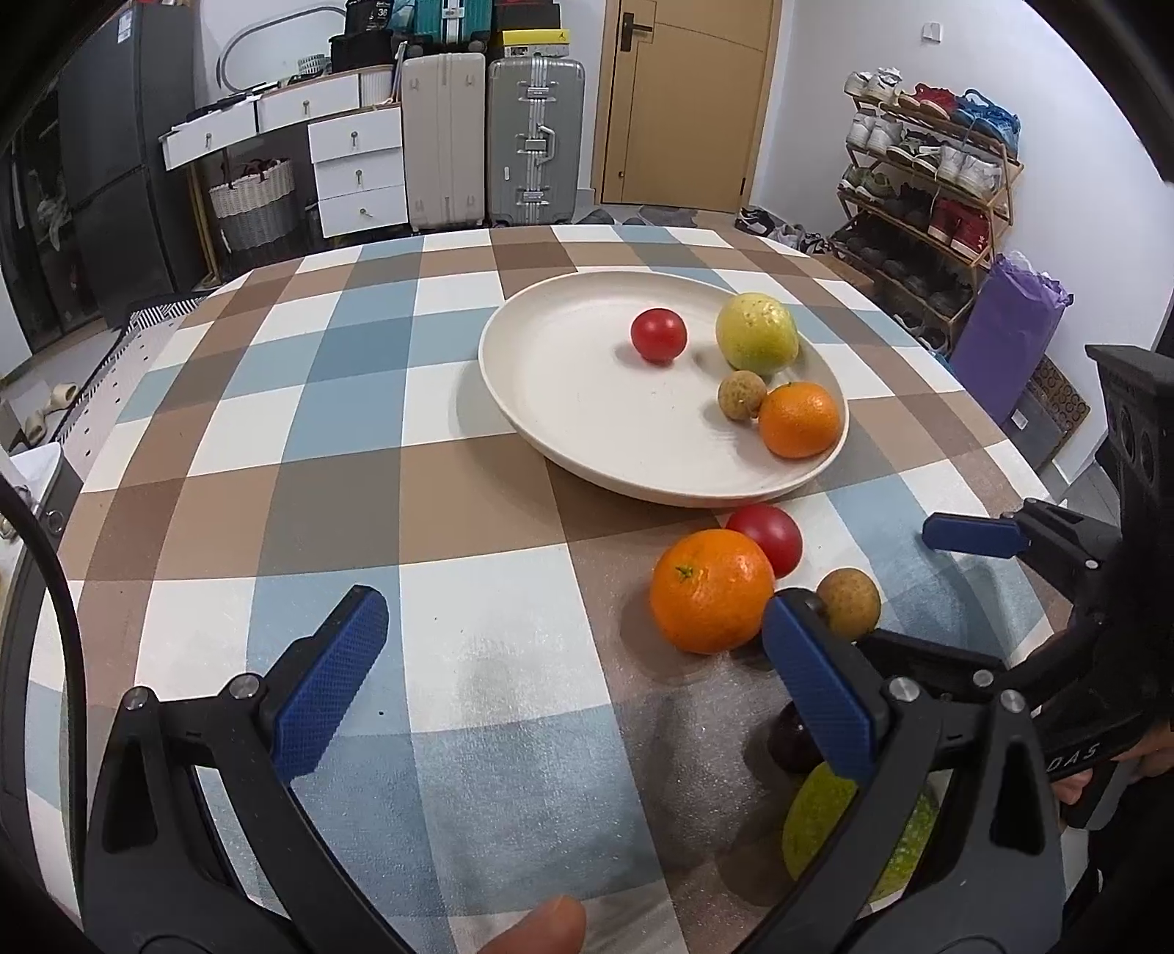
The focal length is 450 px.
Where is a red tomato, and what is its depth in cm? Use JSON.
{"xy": [660, 334], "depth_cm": 24.5}
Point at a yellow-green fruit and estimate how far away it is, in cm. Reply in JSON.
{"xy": [756, 331], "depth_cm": 23.2}
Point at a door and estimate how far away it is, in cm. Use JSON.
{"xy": [683, 103], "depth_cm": 189.9}
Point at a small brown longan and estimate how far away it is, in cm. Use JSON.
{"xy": [741, 395], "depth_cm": 21.2}
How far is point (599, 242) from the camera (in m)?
0.41
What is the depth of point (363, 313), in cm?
29.8
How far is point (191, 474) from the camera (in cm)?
18.5
